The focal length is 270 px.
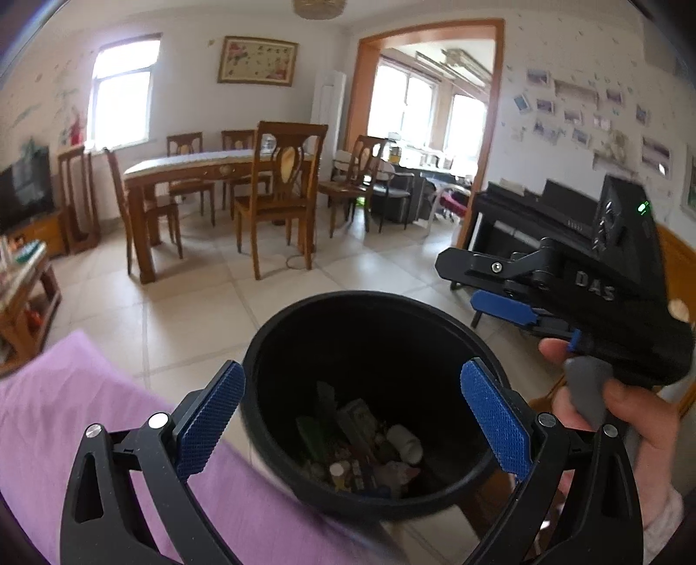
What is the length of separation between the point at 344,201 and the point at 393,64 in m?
2.66

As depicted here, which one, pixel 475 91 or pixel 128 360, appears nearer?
pixel 128 360

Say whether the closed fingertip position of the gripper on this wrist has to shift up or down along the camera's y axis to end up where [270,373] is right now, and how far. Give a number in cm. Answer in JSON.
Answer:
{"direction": "down", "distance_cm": 5.6}

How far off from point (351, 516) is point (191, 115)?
143.85 inches

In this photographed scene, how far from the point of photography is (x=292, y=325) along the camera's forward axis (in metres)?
0.31

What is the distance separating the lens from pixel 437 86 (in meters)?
3.67

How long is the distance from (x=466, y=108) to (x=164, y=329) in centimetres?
534.0

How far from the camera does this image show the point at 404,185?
2.93m

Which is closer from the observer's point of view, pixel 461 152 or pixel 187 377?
pixel 187 377

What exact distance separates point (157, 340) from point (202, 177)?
106.1 centimetres

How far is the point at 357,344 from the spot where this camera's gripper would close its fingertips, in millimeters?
239

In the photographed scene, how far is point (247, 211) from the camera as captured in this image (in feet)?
5.44

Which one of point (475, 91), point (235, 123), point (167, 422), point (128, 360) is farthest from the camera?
point (475, 91)

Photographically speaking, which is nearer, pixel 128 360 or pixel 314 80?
pixel 128 360

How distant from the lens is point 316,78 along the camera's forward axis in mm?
2683

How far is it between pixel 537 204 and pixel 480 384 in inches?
70.20

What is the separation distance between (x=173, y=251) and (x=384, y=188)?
2227 mm

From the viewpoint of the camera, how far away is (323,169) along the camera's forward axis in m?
3.26

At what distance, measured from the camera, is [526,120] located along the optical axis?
1.55 m

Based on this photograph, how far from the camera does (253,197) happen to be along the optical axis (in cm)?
152.8

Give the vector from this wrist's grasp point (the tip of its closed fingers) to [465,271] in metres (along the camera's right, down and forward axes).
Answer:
(0.063, -0.046, 0.006)

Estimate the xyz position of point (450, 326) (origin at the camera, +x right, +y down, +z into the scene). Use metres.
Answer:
(0.129, 0.044, 0.326)

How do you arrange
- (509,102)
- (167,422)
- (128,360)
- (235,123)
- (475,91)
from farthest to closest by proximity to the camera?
(475,91), (235,123), (509,102), (128,360), (167,422)

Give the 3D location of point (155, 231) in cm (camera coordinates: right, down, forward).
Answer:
(-185.3, -57.6, 204.6)

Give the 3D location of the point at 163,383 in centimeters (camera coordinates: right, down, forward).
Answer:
(-85.3, 42.3, 97.3)

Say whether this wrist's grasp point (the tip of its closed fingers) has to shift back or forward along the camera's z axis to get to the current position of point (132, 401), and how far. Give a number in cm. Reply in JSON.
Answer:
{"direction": "forward", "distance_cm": 4.1}

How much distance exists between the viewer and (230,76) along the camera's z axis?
89.55 inches
